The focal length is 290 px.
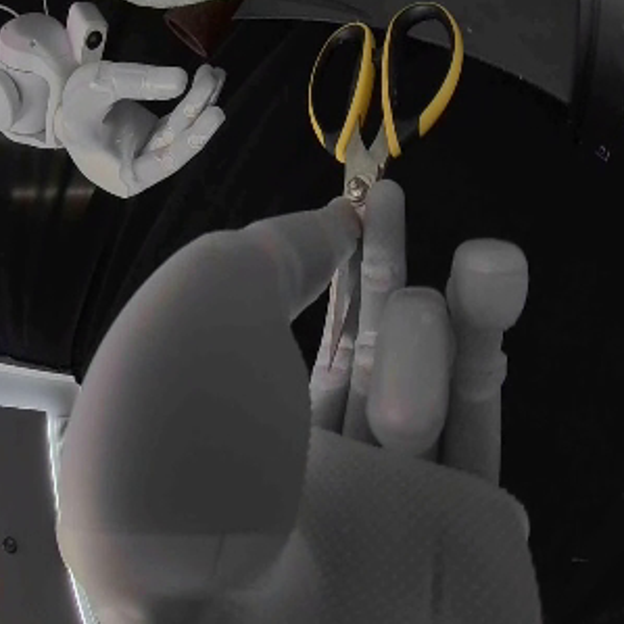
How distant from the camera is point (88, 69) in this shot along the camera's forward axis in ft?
0.430

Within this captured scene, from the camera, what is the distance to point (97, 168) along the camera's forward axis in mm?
179

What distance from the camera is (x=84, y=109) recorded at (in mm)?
144

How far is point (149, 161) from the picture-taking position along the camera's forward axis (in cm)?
18.9

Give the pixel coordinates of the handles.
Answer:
(387, 69)

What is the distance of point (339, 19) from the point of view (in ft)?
0.917
